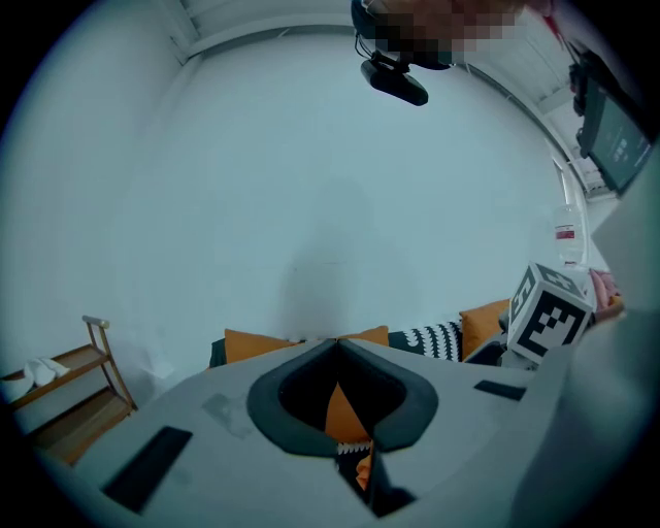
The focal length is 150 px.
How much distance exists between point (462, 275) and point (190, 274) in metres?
1.193

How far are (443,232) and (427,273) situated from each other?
213 millimetres

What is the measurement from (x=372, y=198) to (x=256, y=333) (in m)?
0.689

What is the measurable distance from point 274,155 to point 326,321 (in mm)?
692

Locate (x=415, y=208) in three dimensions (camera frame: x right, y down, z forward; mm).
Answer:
(357, -232, 594)

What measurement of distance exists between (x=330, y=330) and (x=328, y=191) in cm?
52.4

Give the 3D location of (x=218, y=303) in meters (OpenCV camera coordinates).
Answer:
(-0.437, 0.157, 0.518)

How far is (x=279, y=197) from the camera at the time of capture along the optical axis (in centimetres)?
54.6

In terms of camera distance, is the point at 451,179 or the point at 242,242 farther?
the point at 451,179

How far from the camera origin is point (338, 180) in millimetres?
566

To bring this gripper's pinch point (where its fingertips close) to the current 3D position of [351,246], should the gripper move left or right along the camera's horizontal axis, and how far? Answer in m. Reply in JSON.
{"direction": "right", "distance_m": 0.066}

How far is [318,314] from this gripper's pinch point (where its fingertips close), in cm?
45.9

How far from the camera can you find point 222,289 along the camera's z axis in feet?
1.713

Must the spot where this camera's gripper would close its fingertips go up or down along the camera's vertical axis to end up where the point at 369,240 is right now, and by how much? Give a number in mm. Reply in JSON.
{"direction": "up", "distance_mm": 138}

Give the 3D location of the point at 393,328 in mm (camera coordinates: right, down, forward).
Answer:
(245, 256, 560)

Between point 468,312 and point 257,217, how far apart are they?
0.923 meters

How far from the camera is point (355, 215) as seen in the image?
22.37 inches

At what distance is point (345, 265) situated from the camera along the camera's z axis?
1.836ft

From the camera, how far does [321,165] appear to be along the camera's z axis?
1.841ft

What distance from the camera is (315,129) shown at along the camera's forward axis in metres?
0.560

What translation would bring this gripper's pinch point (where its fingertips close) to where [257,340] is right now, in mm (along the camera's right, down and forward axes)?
(-223, 173, 293)

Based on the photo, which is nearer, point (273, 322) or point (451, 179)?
point (273, 322)

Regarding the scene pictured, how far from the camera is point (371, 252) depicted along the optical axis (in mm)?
569

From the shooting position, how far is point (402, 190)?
0.591 metres
